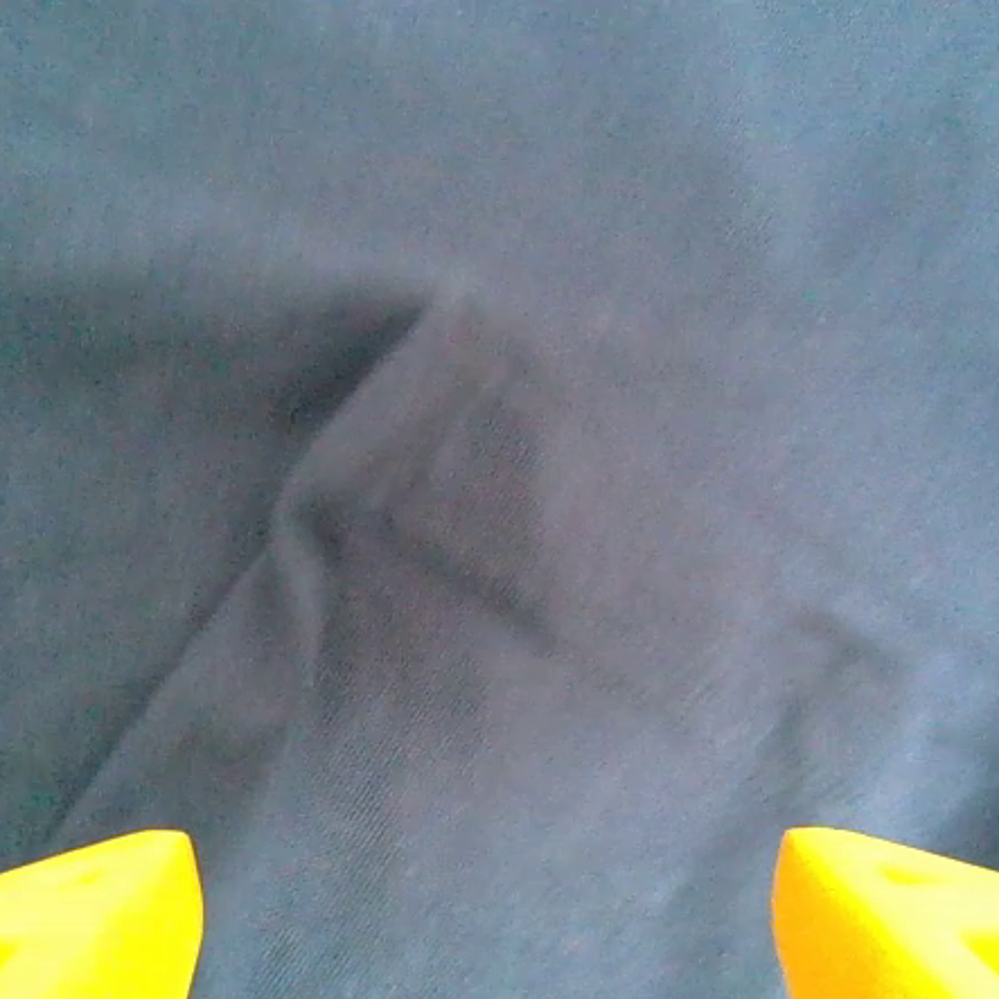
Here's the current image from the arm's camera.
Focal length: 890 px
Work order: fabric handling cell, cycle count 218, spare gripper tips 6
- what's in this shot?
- A close-up of wrinkled dark grey-blue fabric with two yellow gripper fingertips at the bottom corners.
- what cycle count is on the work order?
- 218 cycles
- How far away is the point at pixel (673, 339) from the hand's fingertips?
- about 85 mm
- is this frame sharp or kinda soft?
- It's soft and grainy, with the fabric weave only visible in places.
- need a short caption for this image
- Yellow gripper fingers over creased grey-blue cloth.
